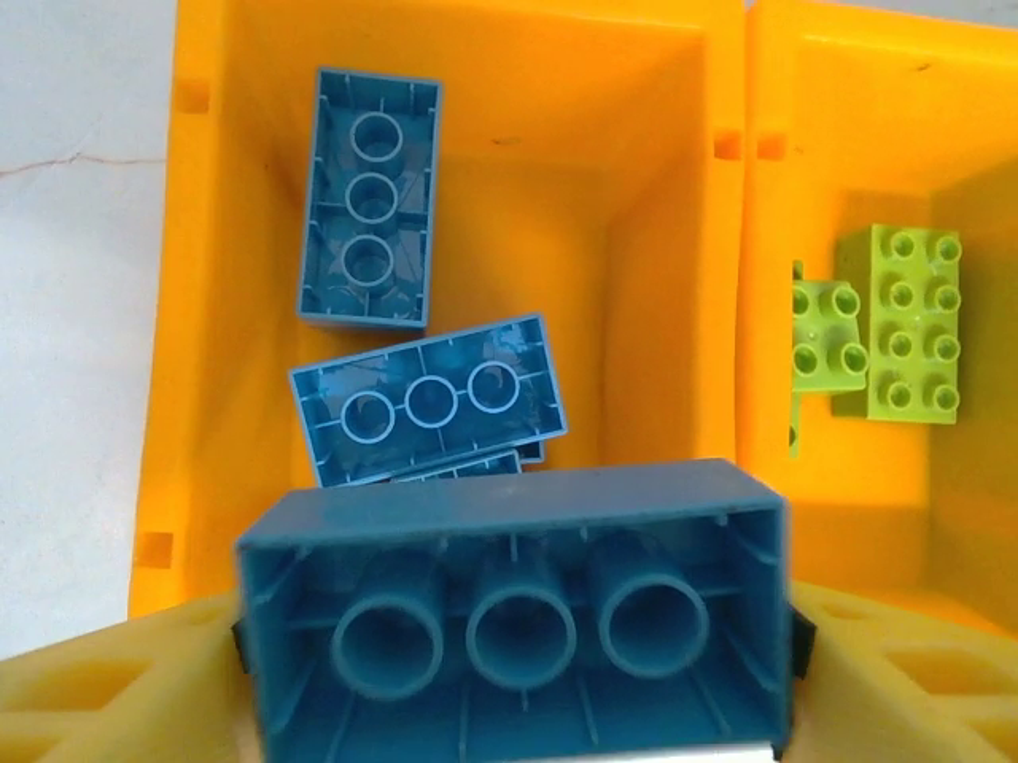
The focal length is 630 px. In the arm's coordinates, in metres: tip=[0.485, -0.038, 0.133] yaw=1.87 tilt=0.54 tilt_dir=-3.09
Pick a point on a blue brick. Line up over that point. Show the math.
Blue brick: at (517, 557)
Where the gripper would land: (520, 613)
Gap right in the image ≈ -0.003 m
Gap up in the image ≈ 0.011 m
Image right, in the arm's axes = (cos(yaw), sin(yaw)) = (cos(1.87), sin(1.87)) = (-0.295, 0.956)
Image up, in the arm's axes = (-sin(yaw), cos(yaw)) = (-0.956, -0.295)
Move = gap right * image right + gap up * image up = -0.003 * (-0.295, 0.956) + 0.011 * (-0.956, -0.295) = (-0.010, -0.006) m
Goal = tip + move = (0.485, -0.038) + (-0.010, -0.006) = (0.475, -0.044) m
Length of the move = sqrt((-0.010)^2 + (-0.006)^2) = 0.012 m
Lined up before moving (within 0.02 m)? 0.012 < 0.02, so yes
